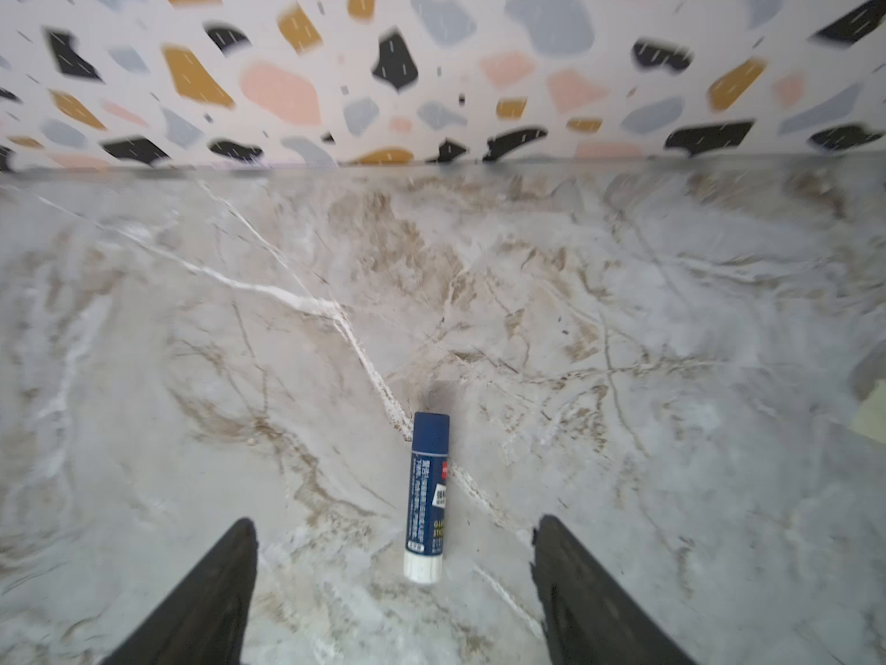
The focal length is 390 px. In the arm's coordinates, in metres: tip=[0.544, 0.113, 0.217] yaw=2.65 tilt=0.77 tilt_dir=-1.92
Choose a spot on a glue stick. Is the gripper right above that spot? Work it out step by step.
Glue stick: at (429, 494)
Going straight down, the gripper lands at: (428, 476)
Gap right in the image ≈ 0.000 m
Gap up in the image ≈ -0.010 m
Image right, in the arm's axes = (cos(yaw), sin(yaw)) = (cos(2.65), sin(2.65)) = (-0.882, 0.472)
Image up, in the arm's axes = (-sin(yaw), cos(yaw)) = (-0.472, -0.882)
Move = gap right × image right + gap up × image up = 0.000 × (-0.882, 0.472) + (-0.010) × (-0.472, -0.882) = (0.005, 0.009) m
New position = tip + move = (0.544, 0.113) + (0.005, 0.009) = (0.549, 0.122) m
Distance to move = √(0.005² + 0.009²) = 0.010 m
Lined up (within 0.02 m)? 0.010 < 0.02, so yes
